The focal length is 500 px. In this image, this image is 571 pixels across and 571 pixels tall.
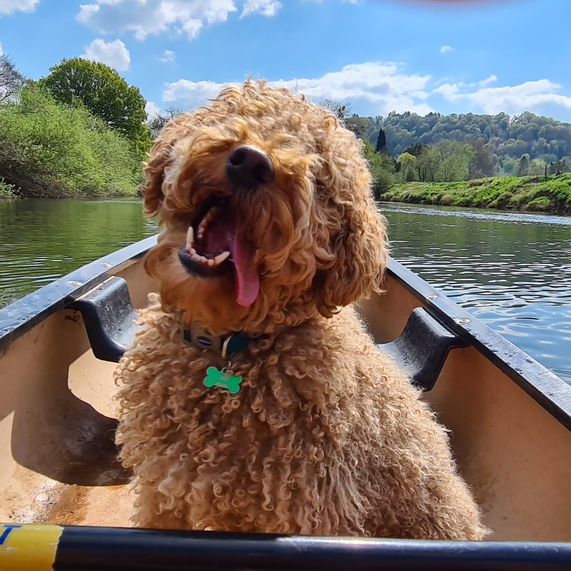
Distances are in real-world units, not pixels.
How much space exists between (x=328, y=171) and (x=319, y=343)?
2.05 feet

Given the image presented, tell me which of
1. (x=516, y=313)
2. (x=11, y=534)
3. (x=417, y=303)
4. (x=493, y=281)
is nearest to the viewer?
(x=11, y=534)

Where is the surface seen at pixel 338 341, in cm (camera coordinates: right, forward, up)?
(20, 190, -21)

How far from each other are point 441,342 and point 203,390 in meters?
1.76

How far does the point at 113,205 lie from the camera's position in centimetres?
2805

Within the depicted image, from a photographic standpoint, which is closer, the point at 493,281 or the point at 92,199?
the point at 493,281

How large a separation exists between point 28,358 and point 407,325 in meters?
2.49

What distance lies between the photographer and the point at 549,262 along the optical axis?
1262 cm

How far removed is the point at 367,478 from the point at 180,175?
1253mm

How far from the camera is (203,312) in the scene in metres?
1.63

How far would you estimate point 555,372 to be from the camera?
576 centimetres

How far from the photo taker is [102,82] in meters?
47.3

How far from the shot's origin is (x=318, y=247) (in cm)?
170

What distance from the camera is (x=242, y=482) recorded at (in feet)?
5.40

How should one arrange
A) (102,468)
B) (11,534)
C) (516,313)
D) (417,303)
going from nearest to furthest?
(11,534), (102,468), (417,303), (516,313)

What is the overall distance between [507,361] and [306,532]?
4.74 ft

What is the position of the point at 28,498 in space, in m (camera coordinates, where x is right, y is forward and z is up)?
(-1.30, 2.54, -1.08)

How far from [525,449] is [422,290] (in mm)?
1613

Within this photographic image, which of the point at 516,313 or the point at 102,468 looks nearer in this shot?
the point at 102,468

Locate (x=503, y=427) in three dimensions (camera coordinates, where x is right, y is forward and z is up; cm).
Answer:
(118, 270, -77)

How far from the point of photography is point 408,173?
7138cm

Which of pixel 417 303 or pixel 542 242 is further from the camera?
pixel 542 242

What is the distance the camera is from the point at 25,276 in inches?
378
